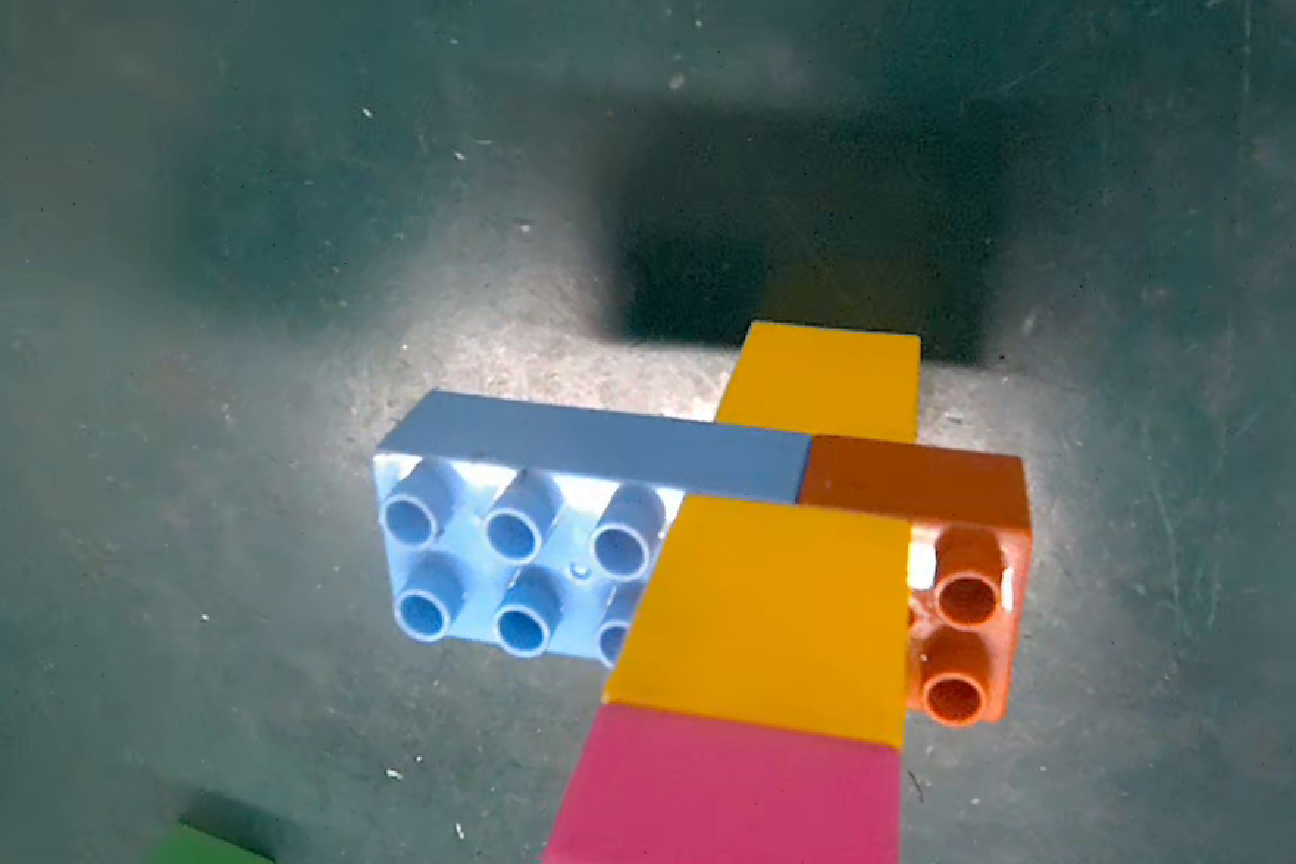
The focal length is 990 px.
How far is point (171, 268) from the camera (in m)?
0.21
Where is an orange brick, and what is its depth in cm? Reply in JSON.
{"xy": [958, 495], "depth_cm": 13.6}
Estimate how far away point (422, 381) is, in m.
0.21
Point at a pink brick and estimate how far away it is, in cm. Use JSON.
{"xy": [723, 838], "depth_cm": 8.9}
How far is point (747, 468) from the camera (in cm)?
14.2
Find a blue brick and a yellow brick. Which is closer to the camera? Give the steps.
Blue brick: pixel (528, 501), depth ~ 14.0 cm
Yellow brick: pixel (773, 606), depth ~ 11.6 cm
Compare the depths: 11.6 < 14.0
Closer to the camera: yellow brick
